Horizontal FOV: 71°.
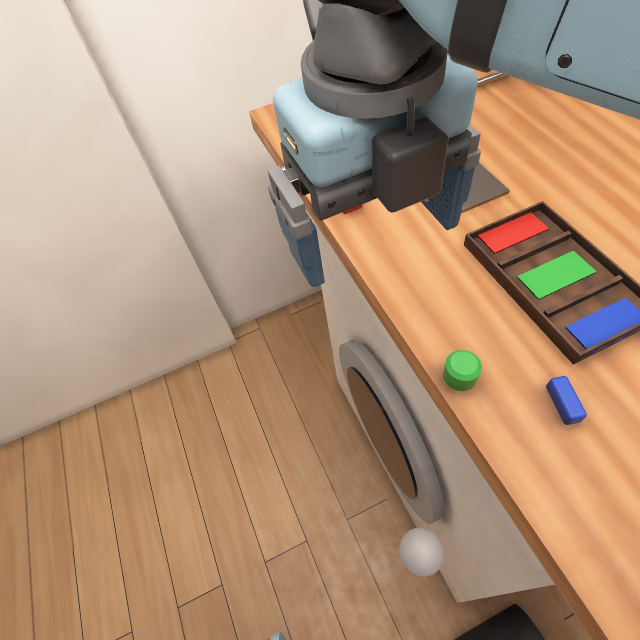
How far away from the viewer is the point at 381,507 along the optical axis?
1.315 meters

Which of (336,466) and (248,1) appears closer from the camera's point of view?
(248,1)

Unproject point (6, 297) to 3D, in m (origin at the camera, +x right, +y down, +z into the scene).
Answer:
(-0.795, -0.057, 1.133)

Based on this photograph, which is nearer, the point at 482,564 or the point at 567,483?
the point at 567,483

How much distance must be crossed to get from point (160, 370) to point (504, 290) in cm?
133.5

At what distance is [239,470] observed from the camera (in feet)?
4.661

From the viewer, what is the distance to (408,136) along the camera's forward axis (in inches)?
8.36

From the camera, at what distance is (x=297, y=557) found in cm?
126.6

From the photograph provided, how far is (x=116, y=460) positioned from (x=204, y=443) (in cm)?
29.8

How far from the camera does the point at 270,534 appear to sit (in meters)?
1.307

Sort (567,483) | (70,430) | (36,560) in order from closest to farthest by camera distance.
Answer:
(567,483)
(36,560)
(70,430)

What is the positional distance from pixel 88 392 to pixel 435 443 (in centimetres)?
127.6

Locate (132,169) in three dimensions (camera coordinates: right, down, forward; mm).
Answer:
(-429, -345, 1023)

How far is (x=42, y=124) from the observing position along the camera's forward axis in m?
0.879

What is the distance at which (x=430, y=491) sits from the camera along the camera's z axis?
0.804 meters

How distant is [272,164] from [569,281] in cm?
90.2

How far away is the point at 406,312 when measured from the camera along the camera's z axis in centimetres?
59.2

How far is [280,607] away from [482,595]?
587mm

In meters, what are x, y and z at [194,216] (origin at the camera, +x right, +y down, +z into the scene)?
(-0.358, -0.295, 1.273)

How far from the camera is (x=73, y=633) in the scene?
4.010 feet

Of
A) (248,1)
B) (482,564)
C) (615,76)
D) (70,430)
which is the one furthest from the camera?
(70,430)

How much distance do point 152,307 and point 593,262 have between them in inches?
46.18

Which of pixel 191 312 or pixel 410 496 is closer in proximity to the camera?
pixel 410 496
